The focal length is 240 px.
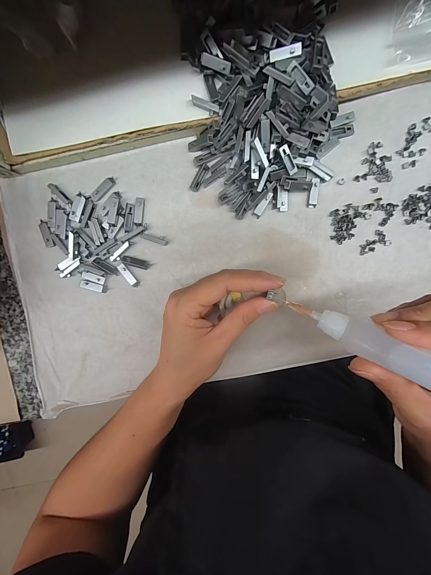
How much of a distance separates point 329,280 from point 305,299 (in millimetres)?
29

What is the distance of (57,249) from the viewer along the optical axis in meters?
0.23

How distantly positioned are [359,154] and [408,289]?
5.15 inches

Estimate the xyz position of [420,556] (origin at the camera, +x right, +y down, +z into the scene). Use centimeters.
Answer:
(11.7, 15.3, 13.8)

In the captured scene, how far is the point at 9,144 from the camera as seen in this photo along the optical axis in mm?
205

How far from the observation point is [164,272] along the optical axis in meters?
0.23

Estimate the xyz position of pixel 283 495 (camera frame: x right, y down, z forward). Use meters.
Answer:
(0.046, 0.142, 0.166)

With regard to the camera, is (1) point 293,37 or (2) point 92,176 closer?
(1) point 293,37

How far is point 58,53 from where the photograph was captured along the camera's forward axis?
7.82 inches

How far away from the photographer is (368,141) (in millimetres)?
214

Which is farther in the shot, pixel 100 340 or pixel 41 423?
pixel 41 423

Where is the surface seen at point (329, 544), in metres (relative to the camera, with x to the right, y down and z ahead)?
(0.069, 0.155, 0.147)

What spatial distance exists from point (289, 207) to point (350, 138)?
7.8cm

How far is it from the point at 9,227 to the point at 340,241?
12.12 inches

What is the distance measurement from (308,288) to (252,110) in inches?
6.14

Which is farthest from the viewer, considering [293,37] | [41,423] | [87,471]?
[41,423]

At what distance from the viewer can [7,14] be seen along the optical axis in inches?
7.22

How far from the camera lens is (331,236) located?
0.22 m

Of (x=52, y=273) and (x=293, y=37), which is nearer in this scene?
(x=293, y=37)

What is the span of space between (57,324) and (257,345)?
0.20 meters

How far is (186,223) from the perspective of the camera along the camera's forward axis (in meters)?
0.23

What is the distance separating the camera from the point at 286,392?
0.28 m

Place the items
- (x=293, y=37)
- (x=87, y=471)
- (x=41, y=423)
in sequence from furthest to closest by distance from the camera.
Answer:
(x=41, y=423) → (x=87, y=471) → (x=293, y=37)
